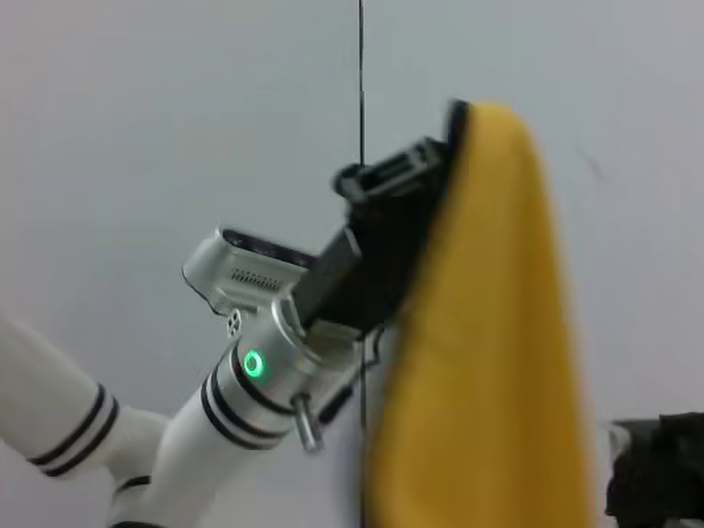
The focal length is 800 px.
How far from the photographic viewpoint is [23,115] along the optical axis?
2.480 feet

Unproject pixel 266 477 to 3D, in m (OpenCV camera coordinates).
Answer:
(-0.082, 0.204, 0.765)

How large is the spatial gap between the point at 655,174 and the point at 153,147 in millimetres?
497

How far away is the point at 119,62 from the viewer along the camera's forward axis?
766mm

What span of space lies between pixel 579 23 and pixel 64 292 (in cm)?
56.8

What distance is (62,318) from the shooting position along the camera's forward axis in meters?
0.75

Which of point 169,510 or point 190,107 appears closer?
point 169,510

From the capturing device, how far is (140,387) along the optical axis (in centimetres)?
75.5

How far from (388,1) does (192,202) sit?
27.7 centimetres

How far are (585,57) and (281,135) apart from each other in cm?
31.5

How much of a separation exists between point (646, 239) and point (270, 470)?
43.6cm

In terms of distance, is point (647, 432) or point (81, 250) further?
point (81, 250)

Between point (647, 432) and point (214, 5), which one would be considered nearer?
point (647, 432)

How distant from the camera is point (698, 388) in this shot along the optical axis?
803 mm

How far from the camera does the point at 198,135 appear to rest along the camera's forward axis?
2.528 ft

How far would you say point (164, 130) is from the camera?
768 millimetres

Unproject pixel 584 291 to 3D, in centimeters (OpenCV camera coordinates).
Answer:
(23.1, 2.7, 80.0)

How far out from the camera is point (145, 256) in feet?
2.50

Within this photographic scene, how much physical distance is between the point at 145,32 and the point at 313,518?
49.2 centimetres

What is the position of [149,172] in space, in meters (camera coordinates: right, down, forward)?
(-0.193, -0.088, 0.765)

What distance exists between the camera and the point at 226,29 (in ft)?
2.55
